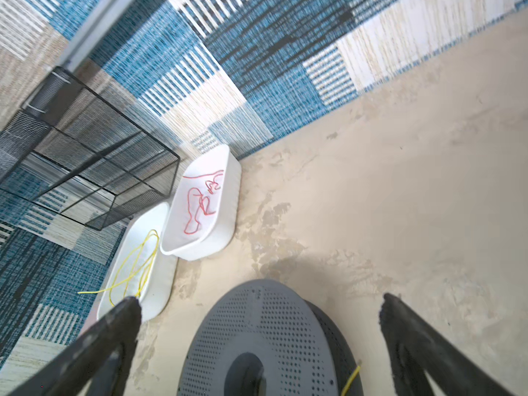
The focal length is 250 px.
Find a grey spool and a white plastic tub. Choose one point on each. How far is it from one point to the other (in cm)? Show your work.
Grey spool: pixel (268, 344), depth ≈ 26.1 cm
White plastic tub: pixel (184, 231), depth ≈ 54.7 cm
Gap in the image plane ≈ 18.1 cm
Depth gap = 54.7 - 26.1 = 28.6 cm
Straight-line distance = sqrt(gap in the image plane^2 + depth gap^2) = sqrt(18.1^2 + 28.6^2) = 33.8 cm
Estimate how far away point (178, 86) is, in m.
0.551
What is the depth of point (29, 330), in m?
0.621
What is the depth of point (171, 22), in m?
0.460
